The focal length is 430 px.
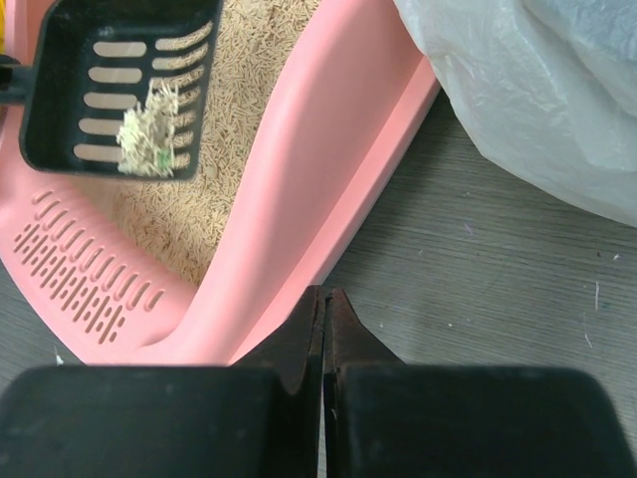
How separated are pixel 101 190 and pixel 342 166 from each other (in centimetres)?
27.3

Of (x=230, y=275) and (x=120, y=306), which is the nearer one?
(x=230, y=275)

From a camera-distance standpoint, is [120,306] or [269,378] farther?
[120,306]

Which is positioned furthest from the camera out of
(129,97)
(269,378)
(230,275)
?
(129,97)

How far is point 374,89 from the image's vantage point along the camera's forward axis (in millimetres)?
203

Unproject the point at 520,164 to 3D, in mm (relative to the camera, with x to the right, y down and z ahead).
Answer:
(64, -23, 133)

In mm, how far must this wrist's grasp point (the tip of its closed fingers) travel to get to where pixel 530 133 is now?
82

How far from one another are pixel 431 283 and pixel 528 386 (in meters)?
0.256

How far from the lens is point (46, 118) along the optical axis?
0.800ft

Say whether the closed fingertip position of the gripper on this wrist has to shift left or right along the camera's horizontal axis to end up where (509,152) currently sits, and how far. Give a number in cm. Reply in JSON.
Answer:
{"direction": "right", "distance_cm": 5.8}

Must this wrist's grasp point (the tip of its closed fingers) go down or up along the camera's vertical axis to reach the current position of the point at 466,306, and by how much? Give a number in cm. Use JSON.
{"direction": "down", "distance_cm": 2.3}

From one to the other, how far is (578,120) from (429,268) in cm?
17.9

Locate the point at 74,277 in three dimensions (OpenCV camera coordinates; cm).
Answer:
(-15.7, 2.5, 28.0)

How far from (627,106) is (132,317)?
0.252 metres

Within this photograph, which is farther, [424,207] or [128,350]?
[424,207]

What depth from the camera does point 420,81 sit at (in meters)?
0.218

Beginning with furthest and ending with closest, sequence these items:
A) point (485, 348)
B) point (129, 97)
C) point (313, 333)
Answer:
point (485, 348) → point (129, 97) → point (313, 333)

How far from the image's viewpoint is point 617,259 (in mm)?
242

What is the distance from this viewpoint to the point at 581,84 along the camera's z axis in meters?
0.107

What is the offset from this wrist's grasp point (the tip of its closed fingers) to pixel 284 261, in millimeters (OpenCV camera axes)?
(-19, -9, 67)

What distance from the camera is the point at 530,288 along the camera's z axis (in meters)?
0.258

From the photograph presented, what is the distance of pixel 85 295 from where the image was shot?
0.896ft

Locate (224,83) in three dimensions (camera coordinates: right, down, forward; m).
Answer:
(-0.075, -0.124, 0.347)

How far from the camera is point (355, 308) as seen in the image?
11.72 inches

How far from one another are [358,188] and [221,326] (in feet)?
0.323

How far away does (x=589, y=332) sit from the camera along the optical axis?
0.242 m

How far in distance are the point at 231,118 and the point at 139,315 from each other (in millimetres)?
170
